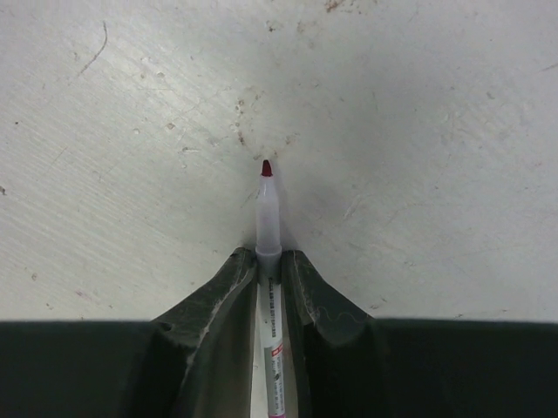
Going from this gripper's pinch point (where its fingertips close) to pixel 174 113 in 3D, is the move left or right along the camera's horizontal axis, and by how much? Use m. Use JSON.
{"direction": "left", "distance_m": 0.031}

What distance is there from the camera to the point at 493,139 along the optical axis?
0.124 metres

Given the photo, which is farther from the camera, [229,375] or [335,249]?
[335,249]

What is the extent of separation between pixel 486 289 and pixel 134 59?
0.510 feet

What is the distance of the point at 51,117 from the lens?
0.421 ft

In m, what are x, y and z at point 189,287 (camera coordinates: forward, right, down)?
(0.160, -0.038, 0.033)

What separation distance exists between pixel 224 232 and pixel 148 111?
0.051 m

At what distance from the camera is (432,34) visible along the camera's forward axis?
0.111 m

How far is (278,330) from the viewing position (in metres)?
0.160

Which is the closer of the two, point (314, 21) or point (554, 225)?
point (314, 21)

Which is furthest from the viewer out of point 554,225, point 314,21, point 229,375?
point 554,225

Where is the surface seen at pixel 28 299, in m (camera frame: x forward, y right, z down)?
(0.168, -0.113, 0.041)

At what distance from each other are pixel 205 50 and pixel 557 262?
0.150 m

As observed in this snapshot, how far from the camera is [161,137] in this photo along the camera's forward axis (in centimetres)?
13.0

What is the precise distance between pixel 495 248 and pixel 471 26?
80 millimetres

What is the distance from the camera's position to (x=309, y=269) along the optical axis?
116 millimetres

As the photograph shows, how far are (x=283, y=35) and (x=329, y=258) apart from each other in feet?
0.269

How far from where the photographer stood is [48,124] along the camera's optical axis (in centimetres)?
12.9

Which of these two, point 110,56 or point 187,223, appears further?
point 187,223

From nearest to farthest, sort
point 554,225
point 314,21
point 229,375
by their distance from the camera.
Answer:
point 229,375 → point 314,21 → point 554,225

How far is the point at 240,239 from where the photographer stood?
147 mm

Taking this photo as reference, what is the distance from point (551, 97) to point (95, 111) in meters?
0.147

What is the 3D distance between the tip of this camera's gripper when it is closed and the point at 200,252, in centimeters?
2.8

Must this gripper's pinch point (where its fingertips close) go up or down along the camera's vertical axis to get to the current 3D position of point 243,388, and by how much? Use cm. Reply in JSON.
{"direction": "down", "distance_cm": 2.5}

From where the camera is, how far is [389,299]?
15.7cm

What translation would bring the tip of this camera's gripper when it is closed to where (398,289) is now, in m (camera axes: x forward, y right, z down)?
(0.005, 0.053, 0.015)

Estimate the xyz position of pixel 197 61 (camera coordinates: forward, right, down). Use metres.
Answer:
(0.118, -0.025, -0.046)
